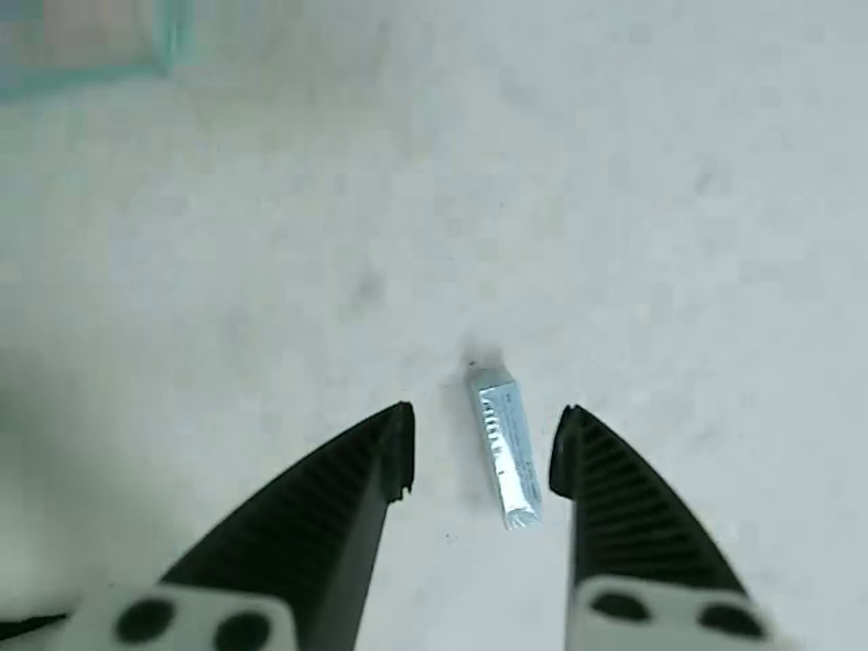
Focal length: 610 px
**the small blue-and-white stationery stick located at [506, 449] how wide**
1.7 centimeters

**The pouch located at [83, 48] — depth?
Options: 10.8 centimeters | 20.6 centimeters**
20.6 centimeters

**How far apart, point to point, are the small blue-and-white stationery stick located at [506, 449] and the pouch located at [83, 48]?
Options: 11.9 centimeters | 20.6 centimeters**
20.6 centimeters

